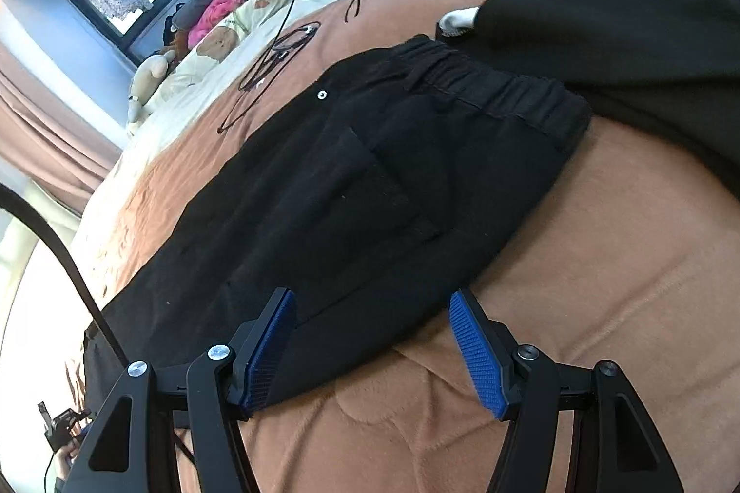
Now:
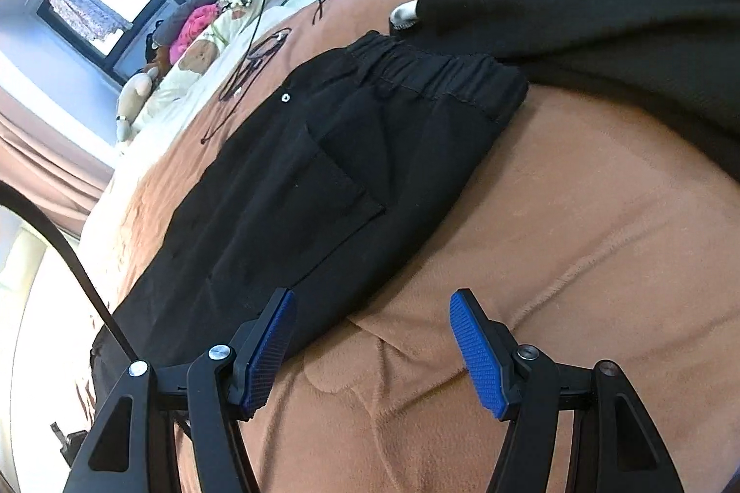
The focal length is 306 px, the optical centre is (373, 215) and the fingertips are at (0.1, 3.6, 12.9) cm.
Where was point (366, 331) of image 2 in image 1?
[414, 363]
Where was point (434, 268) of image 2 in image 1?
[491, 300]
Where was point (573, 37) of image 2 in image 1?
[637, 73]
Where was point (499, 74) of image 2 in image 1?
[568, 102]
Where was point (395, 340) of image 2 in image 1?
[445, 374]
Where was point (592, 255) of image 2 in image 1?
[642, 297]
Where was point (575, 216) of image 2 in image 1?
[630, 256]
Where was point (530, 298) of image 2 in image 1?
[584, 337]
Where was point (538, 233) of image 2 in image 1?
[595, 271]
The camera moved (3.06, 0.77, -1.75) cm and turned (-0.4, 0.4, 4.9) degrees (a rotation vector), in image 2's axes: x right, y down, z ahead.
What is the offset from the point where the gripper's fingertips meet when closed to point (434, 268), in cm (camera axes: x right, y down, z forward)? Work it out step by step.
Same point in image 1: (491, 300)
Lens distortion: too large to triangulate
Estimated depth ≈ 16.9 cm
Right of the camera = (x - centre x) × depth / focal length = (434 - 373) × 16.9 / 306 = 3.4 cm
Down from the camera = (y - centre y) × depth / focal length = (268 - 215) × 16.9 / 306 = 2.9 cm
From the fingertips = (right, down, depth) - fingertips = (3.4, 2.9, 16.9) - (0.1, 3.6, 12.9) = (3.3, -0.7, 4.0) cm
If I closed now, would that point be between the fingertips? no
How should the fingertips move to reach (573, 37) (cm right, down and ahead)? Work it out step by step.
Same point in image 1: (637, 73)
Lens distortion: too large to triangulate
Estimated depth ≈ 14.4 cm
Right of the camera ≈ 13.2 cm
Down from the camera ≈ -11.8 cm
From the fingertips = (right, down, depth) - fingertips = (13.2, -11.8, 14.4) - (0.1, 3.6, 12.9) = (13.1, -15.4, 1.5) cm
If I closed now, would that point be between the fingertips? no
